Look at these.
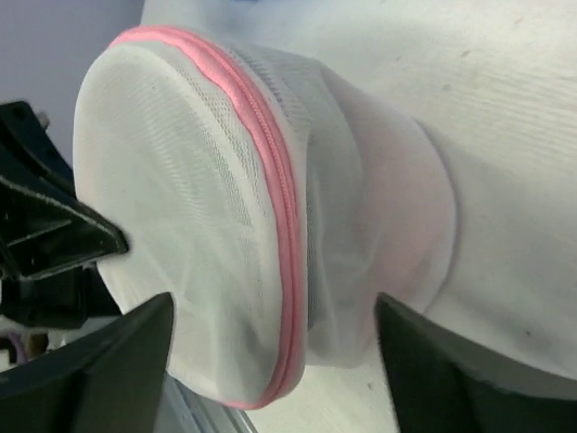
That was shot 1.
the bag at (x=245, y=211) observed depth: 132 millimetres
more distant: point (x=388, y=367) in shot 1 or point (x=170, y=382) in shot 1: point (x=170, y=382) in shot 1
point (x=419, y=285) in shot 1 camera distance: 214 millimetres
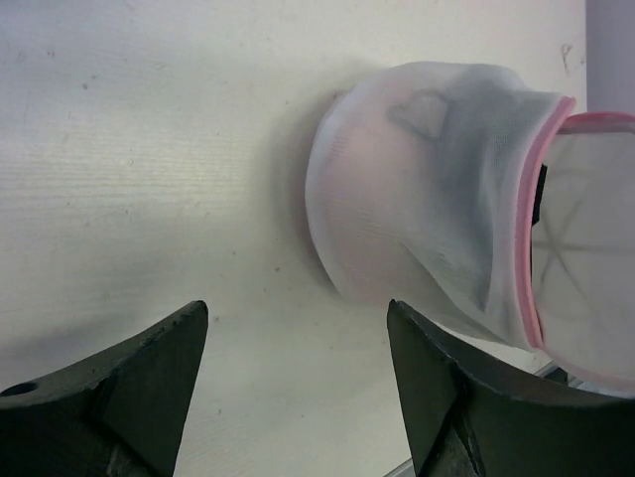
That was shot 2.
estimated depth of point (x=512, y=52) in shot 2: 459 millimetres
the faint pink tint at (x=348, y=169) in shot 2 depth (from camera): 210 millimetres
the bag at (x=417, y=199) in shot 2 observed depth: 188 millimetres
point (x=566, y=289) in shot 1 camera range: 184 millimetres
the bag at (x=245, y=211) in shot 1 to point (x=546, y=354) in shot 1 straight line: 152 millimetres
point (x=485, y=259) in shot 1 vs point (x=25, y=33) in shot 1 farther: point (x=25, y=33) in shot 1
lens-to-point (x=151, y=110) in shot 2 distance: 202 millimetres
